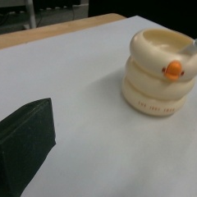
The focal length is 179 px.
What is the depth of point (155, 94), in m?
0.235
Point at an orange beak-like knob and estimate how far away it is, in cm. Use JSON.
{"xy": [173, 70], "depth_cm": 20.3}
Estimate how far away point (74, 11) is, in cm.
239.2
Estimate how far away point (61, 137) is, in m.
0.214
